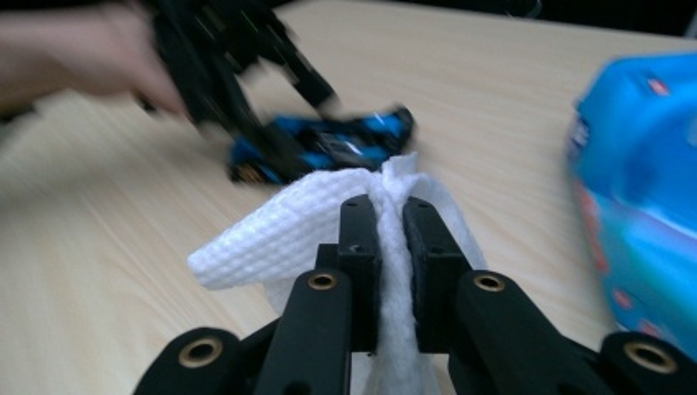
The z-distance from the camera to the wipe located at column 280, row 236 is 116 mm.
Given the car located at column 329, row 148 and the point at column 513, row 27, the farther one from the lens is the point at column 513, row 27.
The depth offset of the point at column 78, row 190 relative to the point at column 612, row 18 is -1145 mm.
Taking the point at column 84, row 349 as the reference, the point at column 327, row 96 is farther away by 107 mm.
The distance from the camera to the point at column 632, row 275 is 135 mm.
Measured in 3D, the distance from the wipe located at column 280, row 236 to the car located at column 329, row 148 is 139 mm.
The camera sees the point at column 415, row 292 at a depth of 82 mm.
